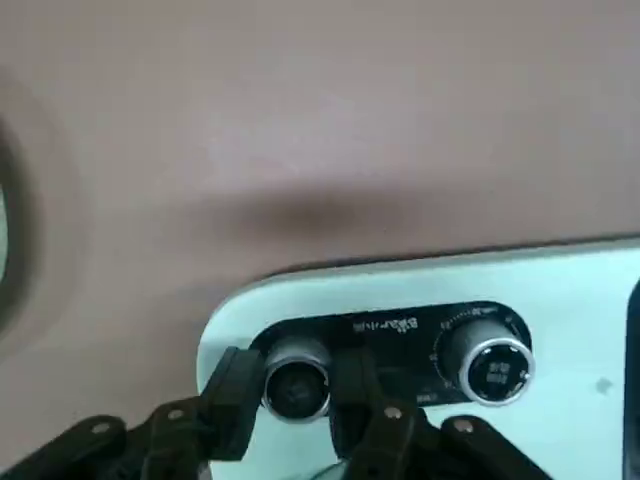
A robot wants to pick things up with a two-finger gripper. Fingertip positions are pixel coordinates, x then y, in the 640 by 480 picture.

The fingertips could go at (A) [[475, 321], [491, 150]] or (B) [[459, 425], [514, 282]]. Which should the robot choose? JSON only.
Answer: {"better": "B", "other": "finger_hits_object"}

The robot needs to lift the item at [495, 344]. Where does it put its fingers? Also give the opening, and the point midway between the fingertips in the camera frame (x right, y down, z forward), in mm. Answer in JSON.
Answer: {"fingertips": [[431, 393], [526, 314]], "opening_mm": 56, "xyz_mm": [71, 51, 176]}

